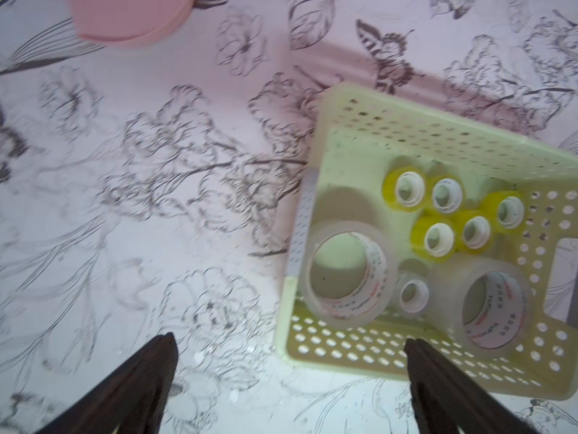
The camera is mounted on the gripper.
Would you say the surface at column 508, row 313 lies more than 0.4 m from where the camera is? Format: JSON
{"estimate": false}
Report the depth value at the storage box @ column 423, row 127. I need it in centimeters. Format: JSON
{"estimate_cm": 21.2}
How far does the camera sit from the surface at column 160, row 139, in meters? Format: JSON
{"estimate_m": 0.244}
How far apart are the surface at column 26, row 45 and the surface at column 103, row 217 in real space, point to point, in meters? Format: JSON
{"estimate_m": 0.163}
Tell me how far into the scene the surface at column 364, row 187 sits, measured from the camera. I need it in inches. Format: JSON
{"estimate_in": 10.8}
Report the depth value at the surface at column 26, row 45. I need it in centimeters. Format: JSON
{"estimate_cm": 22.3}
